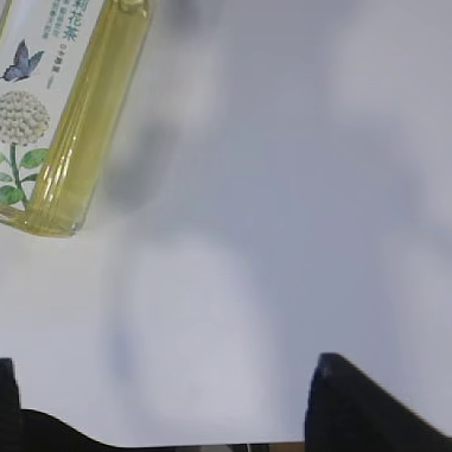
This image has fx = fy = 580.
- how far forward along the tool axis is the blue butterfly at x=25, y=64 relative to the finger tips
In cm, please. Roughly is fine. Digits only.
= 18
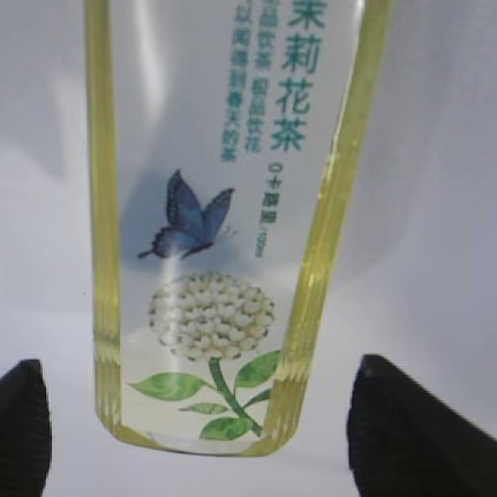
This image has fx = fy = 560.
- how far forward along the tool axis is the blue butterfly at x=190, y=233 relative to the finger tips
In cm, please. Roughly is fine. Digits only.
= 1
